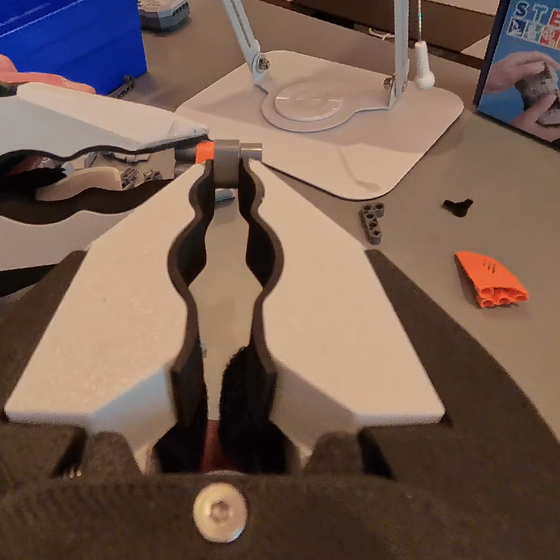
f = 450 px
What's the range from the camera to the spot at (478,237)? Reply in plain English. 30 cm, roughly.
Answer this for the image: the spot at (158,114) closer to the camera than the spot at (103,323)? nope
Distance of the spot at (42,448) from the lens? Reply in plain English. The depth is 6 cm.
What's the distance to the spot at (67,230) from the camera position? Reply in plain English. About 15 cm from the camera.
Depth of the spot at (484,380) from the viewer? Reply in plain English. About 8 cm.
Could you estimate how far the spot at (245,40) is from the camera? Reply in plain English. Somewhere near 38 cm.
